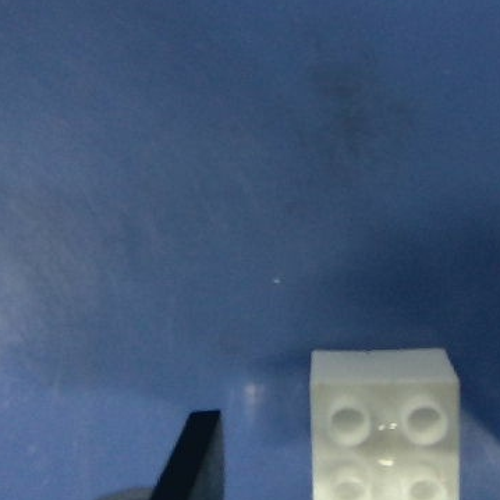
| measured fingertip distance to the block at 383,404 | 2.1 centimeters |
